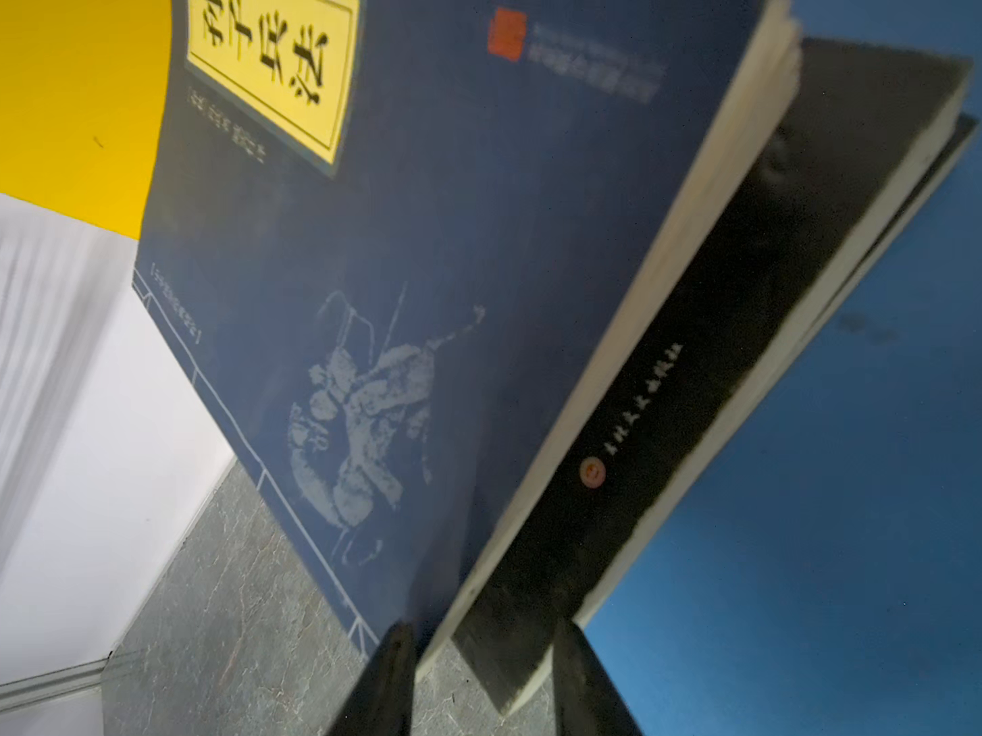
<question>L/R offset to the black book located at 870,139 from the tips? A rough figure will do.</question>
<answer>66 mm right.</answer>
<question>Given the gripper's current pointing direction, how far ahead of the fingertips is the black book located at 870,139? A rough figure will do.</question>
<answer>23 mm.</answer>
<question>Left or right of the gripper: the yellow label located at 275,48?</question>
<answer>Left.</answer>
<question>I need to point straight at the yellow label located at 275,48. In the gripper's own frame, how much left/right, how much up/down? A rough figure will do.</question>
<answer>54 mm left, 109 mm up.</answer>
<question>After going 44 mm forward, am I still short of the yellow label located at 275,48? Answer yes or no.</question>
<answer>Yes.</answer>
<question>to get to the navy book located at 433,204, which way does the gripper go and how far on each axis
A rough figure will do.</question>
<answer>8 mm left, 78 mm up, 32 mm forward.</answer>
